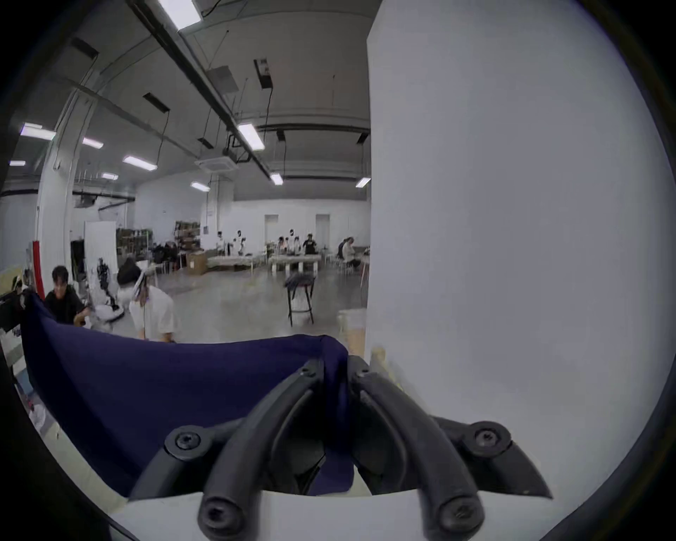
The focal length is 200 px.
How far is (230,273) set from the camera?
253.69 inches

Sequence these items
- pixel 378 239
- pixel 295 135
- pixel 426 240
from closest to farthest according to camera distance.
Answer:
pixel 426 240 < pixel 378 239 < pixel 295 135

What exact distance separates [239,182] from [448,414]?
8.483 meters

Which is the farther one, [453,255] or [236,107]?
[236,107]

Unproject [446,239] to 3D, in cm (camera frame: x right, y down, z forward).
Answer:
(30.4, -8.9, 50.4)

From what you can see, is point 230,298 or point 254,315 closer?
point 254,315

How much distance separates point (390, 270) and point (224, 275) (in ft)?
21.686

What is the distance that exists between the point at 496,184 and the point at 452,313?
337 millimetres

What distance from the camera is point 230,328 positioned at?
271.9 cm

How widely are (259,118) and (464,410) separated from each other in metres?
6.341

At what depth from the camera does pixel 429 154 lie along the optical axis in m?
0.548

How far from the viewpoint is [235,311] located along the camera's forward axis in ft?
11.017

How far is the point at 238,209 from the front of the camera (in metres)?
6.846

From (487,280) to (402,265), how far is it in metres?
0.438

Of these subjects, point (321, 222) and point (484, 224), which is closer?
point (484, 224)

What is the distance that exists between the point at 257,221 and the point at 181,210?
11.878 ft

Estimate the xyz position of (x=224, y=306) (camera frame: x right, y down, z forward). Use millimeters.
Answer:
(-2267, 700, 3557)

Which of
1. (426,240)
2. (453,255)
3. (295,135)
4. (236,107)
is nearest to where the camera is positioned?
(453,255)

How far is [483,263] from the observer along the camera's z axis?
36.9 centimetres

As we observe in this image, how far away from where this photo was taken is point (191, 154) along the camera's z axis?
4.889 m

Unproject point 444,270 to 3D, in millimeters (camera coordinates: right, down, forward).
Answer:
(300, -1, 515)

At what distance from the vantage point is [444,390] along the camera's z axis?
0.449m

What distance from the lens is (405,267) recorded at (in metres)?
0.764
